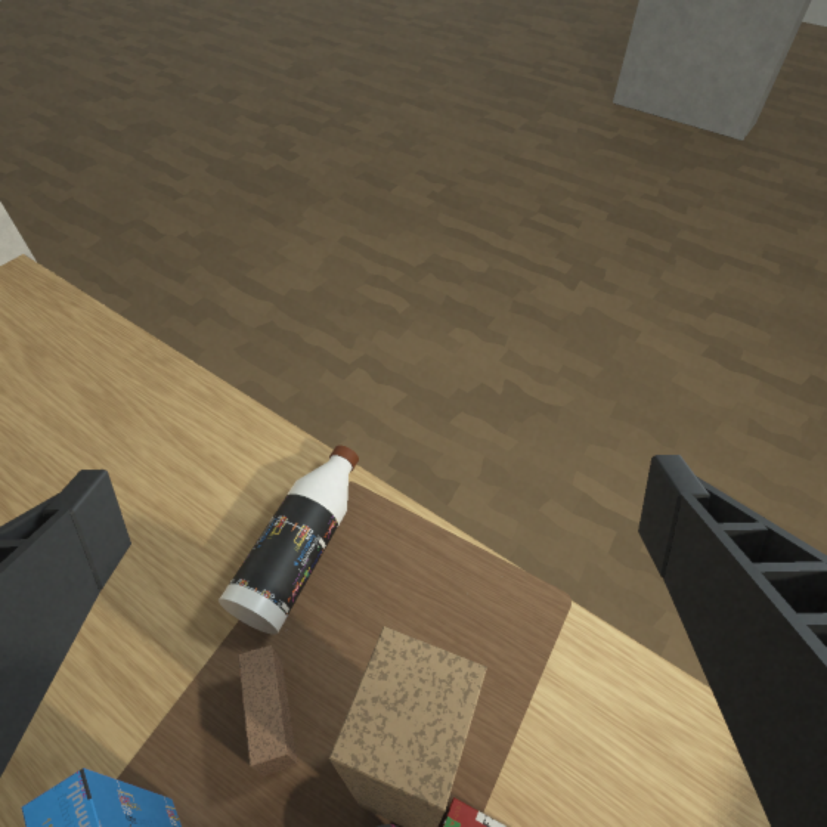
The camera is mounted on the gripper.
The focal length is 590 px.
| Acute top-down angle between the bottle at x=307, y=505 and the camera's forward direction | 23° |
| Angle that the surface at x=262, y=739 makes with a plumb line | 90° |
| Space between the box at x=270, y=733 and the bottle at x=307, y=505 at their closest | 20 mm |
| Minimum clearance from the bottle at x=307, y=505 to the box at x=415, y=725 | 123 mm |
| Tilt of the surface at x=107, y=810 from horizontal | 90° |
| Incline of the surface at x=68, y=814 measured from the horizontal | 0° |
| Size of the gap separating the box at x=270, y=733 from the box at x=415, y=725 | 60 mm |
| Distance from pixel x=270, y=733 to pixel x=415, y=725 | 214 mm |
